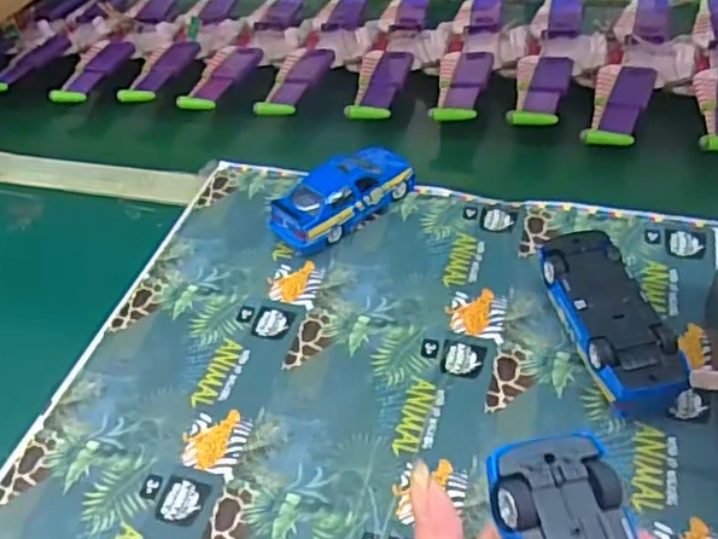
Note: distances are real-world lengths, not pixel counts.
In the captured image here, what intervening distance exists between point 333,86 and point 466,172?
0.18 metres

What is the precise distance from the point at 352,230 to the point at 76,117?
1.252 feet

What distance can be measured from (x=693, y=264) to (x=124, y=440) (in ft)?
1.39

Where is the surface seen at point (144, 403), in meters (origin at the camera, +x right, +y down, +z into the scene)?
(-0.146, 0.091, 0.483)

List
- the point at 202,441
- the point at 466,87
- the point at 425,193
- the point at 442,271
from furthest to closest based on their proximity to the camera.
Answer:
1. the point at 466,87
2. the point at 425,193
3. the point at 442,271
4. the point at 202,441

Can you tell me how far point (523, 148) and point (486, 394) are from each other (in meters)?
0.31

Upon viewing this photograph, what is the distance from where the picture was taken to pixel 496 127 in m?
0.71

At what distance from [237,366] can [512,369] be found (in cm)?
19.0

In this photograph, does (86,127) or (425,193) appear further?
(86,127)

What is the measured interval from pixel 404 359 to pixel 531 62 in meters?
0.38

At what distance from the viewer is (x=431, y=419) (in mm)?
458

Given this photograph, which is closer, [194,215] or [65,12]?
[194,215]

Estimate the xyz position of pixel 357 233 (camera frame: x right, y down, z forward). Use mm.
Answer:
(-1, -29, 589)

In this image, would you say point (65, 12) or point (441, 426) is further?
point (65, 12)

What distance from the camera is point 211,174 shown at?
65.6cm

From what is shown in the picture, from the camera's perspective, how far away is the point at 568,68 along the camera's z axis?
70.7 cm

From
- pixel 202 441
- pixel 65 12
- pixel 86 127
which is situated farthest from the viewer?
pixel 65 12

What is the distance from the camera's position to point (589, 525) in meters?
0.29

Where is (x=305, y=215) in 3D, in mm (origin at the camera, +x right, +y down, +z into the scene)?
(-41, -42, 556)

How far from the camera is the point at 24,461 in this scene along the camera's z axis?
0.46 meters

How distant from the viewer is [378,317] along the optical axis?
524mm

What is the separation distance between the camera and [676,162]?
695mm

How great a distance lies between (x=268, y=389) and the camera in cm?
48.4
